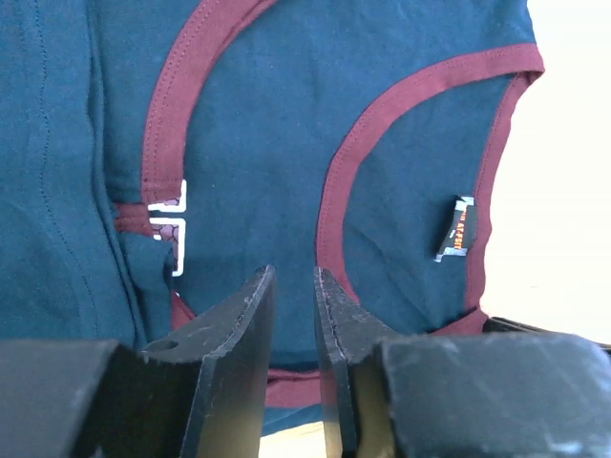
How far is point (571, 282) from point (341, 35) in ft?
0.917

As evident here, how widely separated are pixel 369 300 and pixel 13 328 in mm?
179

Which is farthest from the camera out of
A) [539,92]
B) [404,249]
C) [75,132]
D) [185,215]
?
[539,92]

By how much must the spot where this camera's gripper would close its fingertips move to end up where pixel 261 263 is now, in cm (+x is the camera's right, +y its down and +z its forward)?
(-1.9, 0.0, 5.1)

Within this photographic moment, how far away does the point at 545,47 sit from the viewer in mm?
264

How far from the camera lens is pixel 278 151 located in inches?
7.68

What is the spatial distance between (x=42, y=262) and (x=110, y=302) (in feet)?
0.108

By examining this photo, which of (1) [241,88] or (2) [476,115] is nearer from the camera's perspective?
(1) [241,88]

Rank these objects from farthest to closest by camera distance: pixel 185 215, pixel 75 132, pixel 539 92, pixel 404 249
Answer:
pixel 539 92 → pixel 404 249 → pixel 185 215 → pixel 75 132

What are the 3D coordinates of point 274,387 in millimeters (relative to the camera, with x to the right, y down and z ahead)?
(-19, 84, 204)

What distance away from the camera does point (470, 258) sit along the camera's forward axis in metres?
0.261

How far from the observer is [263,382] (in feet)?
0.416

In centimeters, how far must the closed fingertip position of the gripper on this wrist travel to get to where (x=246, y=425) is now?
6.3

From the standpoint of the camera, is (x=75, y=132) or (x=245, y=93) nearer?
(x=75, y=132)

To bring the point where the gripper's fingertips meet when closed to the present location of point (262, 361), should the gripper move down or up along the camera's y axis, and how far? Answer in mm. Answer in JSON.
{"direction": "down", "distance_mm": 26}

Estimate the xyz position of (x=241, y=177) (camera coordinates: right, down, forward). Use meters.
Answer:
(-0.034, -0.029, 0.190)

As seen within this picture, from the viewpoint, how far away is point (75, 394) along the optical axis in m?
0.033

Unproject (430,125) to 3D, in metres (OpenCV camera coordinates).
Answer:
(0.076, -0.068, 0.232)

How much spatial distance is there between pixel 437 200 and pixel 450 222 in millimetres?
17

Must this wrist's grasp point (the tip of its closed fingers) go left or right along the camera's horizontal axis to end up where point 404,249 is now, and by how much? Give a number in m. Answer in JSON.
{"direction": "right", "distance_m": 0.066}

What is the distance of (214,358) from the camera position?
65mm

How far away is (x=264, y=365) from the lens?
131mm

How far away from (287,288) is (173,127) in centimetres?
10.1

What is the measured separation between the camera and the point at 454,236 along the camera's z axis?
247 millimetres

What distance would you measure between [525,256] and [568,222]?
5.4 centimetres

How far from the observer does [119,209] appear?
161 mm

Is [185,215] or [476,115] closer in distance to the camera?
[185,215]
